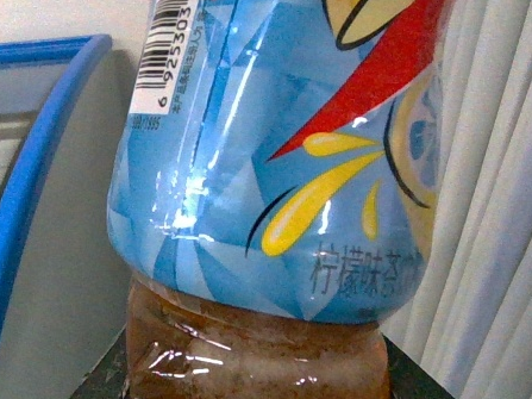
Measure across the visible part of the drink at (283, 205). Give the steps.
Real span ~ 4.9 cm
Endpoints: (111, 182), (432, 225)
Apparent span = sqrt((432 - 111)**2 + (225 - 182)**2) = 324 px
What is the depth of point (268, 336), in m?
0.066
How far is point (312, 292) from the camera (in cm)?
6.4
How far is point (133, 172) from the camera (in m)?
0.070
